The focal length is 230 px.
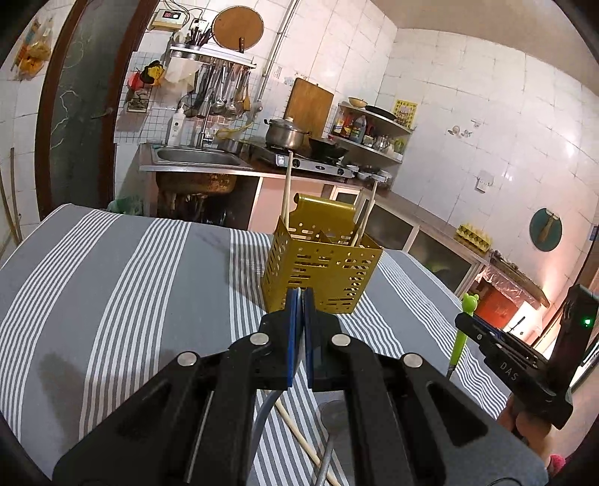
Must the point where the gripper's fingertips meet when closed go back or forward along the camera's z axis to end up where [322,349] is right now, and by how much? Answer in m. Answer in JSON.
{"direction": "back", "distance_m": 0.055}

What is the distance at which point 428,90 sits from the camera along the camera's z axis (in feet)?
5.342

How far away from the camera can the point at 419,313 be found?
1.372 ft

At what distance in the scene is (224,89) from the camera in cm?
118.7

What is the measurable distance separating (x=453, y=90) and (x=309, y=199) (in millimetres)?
2208

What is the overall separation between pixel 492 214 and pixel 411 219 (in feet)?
2.672

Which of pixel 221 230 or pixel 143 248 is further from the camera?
pixel 221 230

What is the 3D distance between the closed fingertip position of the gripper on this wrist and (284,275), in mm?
173

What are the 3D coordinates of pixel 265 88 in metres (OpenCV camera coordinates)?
(-0.238, -1.082, 1.405)

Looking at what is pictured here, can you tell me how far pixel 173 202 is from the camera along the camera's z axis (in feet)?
4.466

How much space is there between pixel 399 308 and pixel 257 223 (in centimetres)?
105.3

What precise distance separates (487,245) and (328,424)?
5.458 ft

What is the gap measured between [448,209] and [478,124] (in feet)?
2.769

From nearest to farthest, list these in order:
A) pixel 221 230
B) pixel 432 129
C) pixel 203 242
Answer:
pixel 203 242 → pixel 221 230 → pixel 432 129

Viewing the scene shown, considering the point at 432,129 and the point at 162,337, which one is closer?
the point at 162,337

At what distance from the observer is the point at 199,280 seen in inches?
13.16

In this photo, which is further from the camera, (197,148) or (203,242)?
(197,148)

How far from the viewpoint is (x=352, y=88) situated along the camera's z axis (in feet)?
6.035

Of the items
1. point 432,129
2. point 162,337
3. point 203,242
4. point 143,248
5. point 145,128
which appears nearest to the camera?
point 162,337

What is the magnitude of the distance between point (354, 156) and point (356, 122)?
15.75 inches

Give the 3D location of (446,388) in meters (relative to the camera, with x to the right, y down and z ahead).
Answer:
(0.044, 0.045, 0.048)

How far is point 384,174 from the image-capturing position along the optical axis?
2015mm

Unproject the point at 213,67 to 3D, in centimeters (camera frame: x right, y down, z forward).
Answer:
(-52.3, -104.6, 105.8)

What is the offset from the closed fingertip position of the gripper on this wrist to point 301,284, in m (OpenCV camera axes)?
(0.004, 0.029, 0.186)

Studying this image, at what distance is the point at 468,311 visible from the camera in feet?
0.621

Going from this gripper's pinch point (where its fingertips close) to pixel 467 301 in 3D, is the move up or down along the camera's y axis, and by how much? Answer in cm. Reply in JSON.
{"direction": "down", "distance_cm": 3.2}

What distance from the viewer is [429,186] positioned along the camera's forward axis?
1813 millimetres
